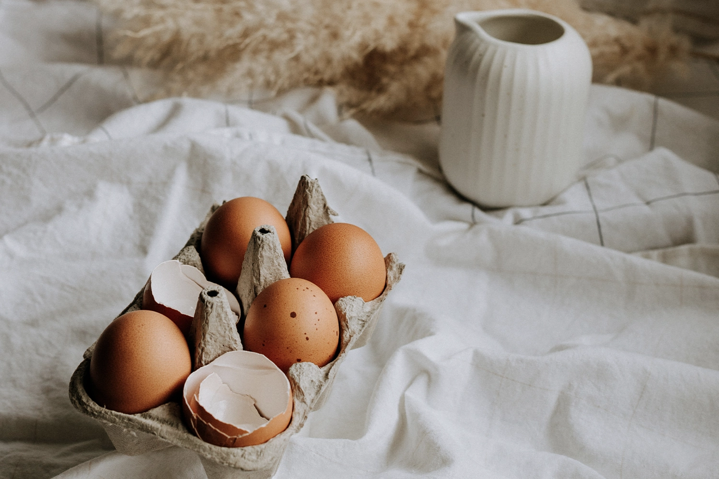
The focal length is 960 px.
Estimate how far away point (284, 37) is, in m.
0.612
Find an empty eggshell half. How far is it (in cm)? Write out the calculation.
Pixel: (237, 400)
Edges: (182, 405), (290, 394)
Size in the image = sqrt((290 - 182)^2 + (405 - 394)^2) = 109 px
Physical size ≈ 4.4 cm
Depth = focal length * physical size / size in the image = 960 * 4.4 / 109 = 38.8 cm
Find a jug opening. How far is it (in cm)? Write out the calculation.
Pixel: (523, 28)
Edges: (479, 24), (563, 31)
Size in the image = sqrt((563 - 479)^2 + (31 - 24)^2) = 84 px
Physical size ≈ 5.0 cm
Depth = focal length * physical size / size in the image = 960 * 5.0 / 84 = 57.1 cm
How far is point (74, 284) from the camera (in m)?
0.502
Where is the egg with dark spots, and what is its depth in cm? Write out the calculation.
Pixel: (292, 324)
Edges: (247, 314), (339, 335)
Size in the image = sqrt((339 - 247)^2 + (335 - 314)^2) = 94 px
Physical size ≈ 3.9 cm
Depth = focal length * physical size / size in the image = 960 * 3.9 / 94 = 39.8 cm
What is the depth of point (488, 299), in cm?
52.2
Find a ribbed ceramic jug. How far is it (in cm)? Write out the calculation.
Pixel: (514, 107)
Edges: (504, 206), (523, 9)
Size in the image = sqrt((523 - 504)^2 + (206 - 9)^2) = 198 px
Physical size ≈ 11.3 cm
Depth = focal length * physical size / size in the image = 960 * 11.3 / 198 = 54.8 cm
